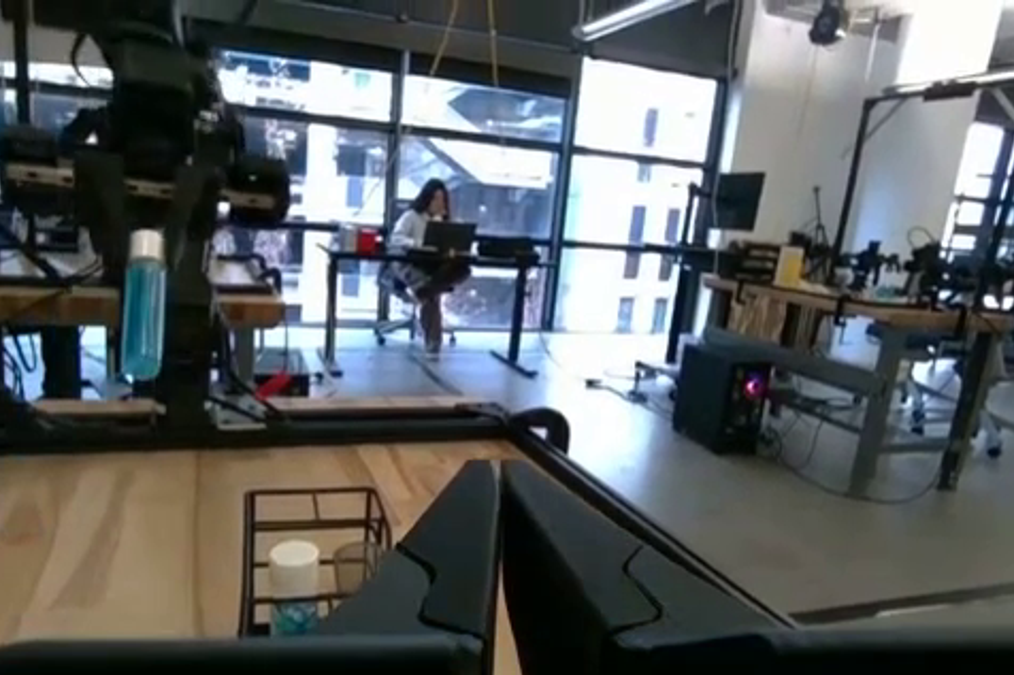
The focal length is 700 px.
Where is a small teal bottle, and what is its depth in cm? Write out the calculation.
Pixel: (145, 269)
Edge pixels: (139, 380), (149, 231)
Apparent size = sqrt((149 - 139)^2 + (380 - 231)^2) = 149 px
Physical size ≈ 8.8 cm
Depth = focal length * physical size / apparent size = 700 * 8.8 / 149 = 41.3 cm
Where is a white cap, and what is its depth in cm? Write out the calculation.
Pixel: (292, 556)
Edge pixels: (293, 539), (293, 597)
Apparent size = 597 - 539 = 58 px
Physical size ≈ 2.7 cm
Depth = focal length * physical size / apparent size = 700 * 2.7 / 58 = 32.6 cm
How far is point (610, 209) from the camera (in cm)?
511.4
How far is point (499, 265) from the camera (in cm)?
440.5
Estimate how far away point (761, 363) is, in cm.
322.9
